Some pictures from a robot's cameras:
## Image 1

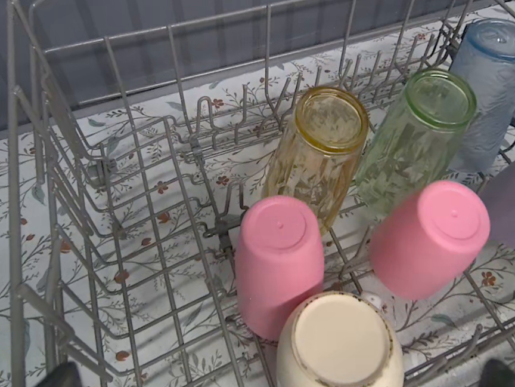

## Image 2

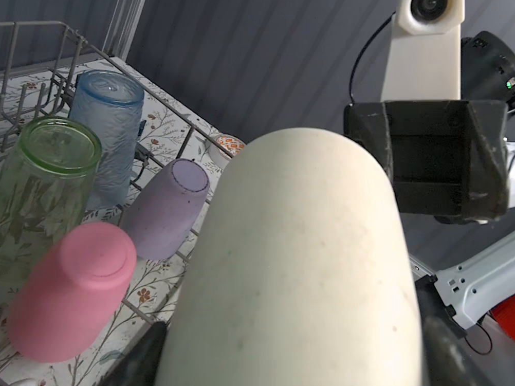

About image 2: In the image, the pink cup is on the left.
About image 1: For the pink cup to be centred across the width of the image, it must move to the left.
